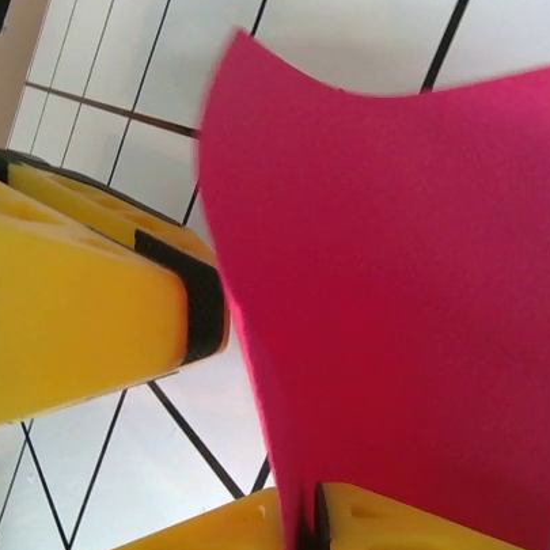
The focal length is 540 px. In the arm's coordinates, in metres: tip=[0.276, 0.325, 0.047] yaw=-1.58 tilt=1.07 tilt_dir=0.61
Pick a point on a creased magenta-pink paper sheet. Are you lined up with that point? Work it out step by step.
Creased magenta-pink paper sheet: at (404, 241)
Going straight down, the gripper lands at: (431, 509)
Offset right in the image ≈ 0.004 m
Offset up in the image ≈ 0.060 m
Image right, in the arm's axes = (cos(yaw), sin(yaw)) = (cos(-1.58), sin(-1.58)) = (-0.009, -1.000)
Image up, in the arm's axes = (-sin(yaw), cos(yaw)) = (1.000, -0.009)
Move = offset right × image right + offset up × image up = 0.004 × (-0.009, -1.000) + 0.060 × (1.000, -0.009) = (0.060, -0.005) m
Target = tip + move = (0.276, 0.325) + (0.060, -0.005) = (0.336, 0.320) m
Length of the move = √(0.060² + (-0.005)²) = 0.060 m
Lined up (within 0.02 m)? 0.060 ≥ 0.02, so no
